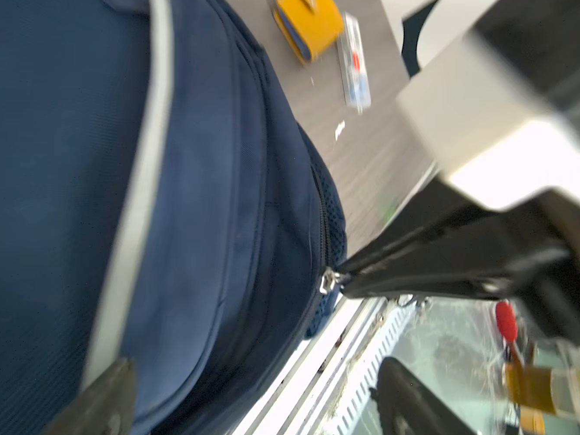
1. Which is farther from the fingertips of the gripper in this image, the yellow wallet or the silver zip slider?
the yellow wallet
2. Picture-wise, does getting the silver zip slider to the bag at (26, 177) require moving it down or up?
up
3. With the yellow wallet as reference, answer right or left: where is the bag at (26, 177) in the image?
left
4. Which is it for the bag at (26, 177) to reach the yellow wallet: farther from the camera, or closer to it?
farther
